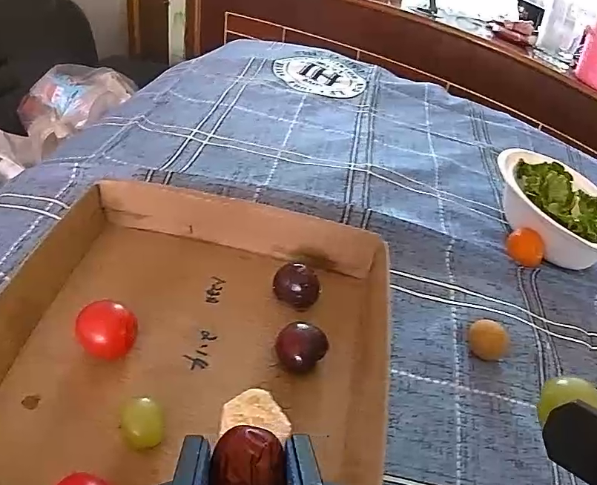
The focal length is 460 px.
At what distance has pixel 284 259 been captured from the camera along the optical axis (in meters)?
0.315

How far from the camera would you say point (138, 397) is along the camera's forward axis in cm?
21.6

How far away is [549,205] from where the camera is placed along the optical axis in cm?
36.7

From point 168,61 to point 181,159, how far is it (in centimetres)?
120.5

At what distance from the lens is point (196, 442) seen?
10.7 cm

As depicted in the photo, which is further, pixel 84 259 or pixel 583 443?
pixel 84 259

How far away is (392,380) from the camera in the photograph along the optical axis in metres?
0.256

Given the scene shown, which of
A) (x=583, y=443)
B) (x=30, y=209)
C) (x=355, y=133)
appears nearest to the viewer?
(x=583, y=443)

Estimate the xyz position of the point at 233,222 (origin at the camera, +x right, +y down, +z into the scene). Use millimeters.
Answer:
(-44, -14, 308)

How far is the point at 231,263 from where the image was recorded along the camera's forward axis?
1.000 ft

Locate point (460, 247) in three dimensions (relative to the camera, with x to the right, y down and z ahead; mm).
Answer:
(130, 0, 354)

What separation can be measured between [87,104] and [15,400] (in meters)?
0.786

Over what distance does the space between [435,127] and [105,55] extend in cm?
121.5

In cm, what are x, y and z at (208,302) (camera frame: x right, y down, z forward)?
(-5.5, 3.6, 27.4)

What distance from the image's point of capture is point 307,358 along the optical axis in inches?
9.30

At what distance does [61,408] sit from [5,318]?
2.40 inches

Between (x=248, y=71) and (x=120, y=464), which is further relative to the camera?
(x=248, y=71)

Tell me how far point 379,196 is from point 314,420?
23.1cm

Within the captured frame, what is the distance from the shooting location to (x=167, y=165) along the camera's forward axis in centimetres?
38.5

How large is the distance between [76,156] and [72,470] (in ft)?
0.958

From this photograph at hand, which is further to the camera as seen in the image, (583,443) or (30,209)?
(30,209)

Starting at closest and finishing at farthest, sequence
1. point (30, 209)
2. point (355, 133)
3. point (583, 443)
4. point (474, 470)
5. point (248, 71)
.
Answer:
point (583, 443)
point (474, 470)
point (30, 209)
point (355, 133)
point (248, 71)

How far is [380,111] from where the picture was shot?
1.814 feet
